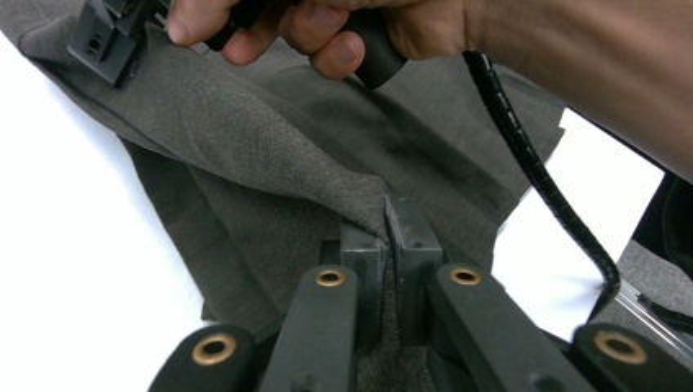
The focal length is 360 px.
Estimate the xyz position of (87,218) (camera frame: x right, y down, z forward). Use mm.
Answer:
(-167, 15, 228)

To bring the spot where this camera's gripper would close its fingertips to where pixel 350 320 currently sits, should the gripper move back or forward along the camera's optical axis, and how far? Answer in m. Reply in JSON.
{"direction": "back", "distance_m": 0.053}

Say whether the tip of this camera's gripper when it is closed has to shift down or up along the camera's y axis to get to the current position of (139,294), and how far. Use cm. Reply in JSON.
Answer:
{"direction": "down", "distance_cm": 5.3}

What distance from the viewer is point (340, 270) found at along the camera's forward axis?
7.5 cm

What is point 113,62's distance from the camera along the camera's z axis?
6.44 inches

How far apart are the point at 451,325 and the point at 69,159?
11.29 inches

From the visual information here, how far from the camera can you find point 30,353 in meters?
0.182

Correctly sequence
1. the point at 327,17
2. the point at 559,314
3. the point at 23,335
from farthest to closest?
the point at 559,314
the point at 23,335
the point at 327,17

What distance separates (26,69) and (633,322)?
1.424 metres

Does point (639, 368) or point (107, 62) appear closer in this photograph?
point (639, 368)

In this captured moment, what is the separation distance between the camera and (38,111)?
0.863 ft

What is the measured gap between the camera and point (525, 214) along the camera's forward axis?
303 millimetres

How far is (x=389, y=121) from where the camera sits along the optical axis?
266 mm

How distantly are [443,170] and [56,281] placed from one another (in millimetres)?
254

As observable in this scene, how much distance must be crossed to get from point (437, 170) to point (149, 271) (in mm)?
203

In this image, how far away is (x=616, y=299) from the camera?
1.062m

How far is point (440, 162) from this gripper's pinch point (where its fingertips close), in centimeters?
16.1

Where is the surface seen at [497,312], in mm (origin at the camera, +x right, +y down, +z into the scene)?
(27, 20, 61)

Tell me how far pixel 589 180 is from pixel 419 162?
0.208 metres

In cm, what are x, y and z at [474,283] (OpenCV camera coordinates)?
(2.6, 1.8, 7.0)

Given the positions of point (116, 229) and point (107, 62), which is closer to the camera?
point (107, 62)

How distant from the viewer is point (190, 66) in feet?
0.522

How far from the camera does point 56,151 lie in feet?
0.815

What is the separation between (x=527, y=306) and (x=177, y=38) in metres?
0.276

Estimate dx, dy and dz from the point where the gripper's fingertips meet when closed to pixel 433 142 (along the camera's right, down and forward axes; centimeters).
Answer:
(5.6, -4.6, 15.1)

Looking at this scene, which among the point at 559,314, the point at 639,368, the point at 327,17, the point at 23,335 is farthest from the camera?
the point at 559,314
